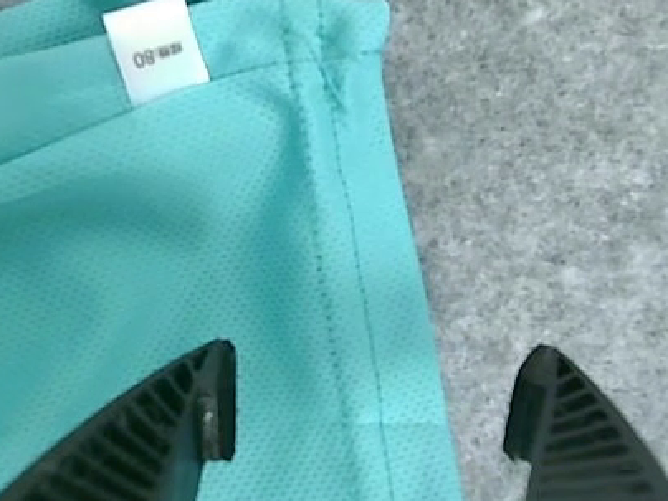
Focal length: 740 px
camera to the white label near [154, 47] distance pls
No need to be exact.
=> 6 inches.
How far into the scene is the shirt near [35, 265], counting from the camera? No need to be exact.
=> 6 inches.
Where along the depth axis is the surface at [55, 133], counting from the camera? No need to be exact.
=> 6 inches.
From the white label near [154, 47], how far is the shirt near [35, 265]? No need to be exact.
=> 2 inches.
